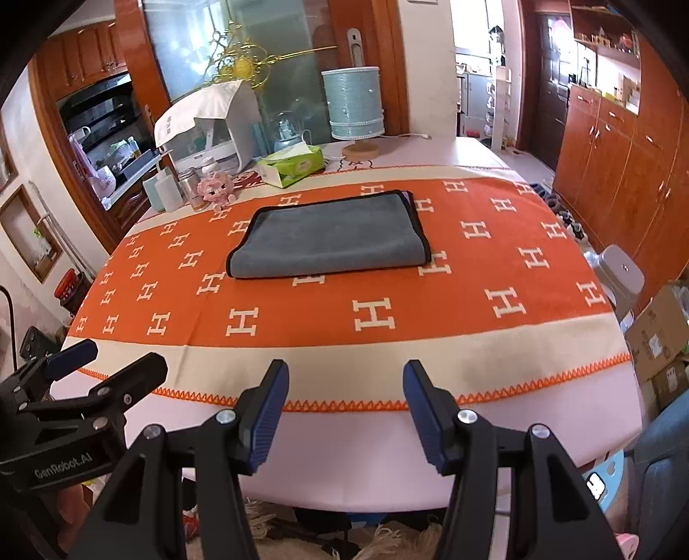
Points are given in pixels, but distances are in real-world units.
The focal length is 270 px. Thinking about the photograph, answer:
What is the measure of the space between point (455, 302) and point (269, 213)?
375mm

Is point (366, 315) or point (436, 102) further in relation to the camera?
point (436, 102)

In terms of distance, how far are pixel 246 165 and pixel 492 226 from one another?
709mm

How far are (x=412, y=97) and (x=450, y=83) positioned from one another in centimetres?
13.5

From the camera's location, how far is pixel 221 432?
7.3 centimetres

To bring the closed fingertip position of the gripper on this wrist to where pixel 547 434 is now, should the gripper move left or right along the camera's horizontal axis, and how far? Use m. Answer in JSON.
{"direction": "right", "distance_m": 0.070}

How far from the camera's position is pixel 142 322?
0.37m

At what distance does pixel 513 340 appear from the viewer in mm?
264

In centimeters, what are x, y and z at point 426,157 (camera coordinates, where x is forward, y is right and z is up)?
(58.7, 21.0, 35.7)

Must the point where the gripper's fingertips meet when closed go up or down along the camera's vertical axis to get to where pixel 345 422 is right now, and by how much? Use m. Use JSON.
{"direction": "down", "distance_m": 0.089}

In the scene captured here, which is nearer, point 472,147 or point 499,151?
point 472,147

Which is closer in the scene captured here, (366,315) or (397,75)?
(366,315)

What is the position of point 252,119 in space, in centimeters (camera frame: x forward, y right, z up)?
(67.0, -29.7, 56.9)

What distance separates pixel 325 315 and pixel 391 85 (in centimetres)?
72.2

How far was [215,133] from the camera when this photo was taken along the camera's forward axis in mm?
589

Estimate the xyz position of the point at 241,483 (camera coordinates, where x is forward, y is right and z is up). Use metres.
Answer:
(0.208, -0.108, -0.194)

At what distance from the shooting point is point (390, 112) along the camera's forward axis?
26.07 inches

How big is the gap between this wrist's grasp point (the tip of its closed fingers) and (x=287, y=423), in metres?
0.16

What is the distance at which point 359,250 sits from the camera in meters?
0.36

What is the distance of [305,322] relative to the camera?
0.32 metres

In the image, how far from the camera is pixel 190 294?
391mm

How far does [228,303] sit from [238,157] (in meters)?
0.53

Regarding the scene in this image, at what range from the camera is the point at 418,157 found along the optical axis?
23.42 inches

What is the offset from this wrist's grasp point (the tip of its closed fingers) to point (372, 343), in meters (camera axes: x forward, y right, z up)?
(0.164, 0.030, -0.017)

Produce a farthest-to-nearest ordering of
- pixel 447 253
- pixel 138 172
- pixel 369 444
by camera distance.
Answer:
pixel 138 172, pixel 447 253, pixel 369 444

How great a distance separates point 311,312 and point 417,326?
133 mm

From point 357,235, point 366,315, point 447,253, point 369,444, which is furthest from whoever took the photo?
point 357,235
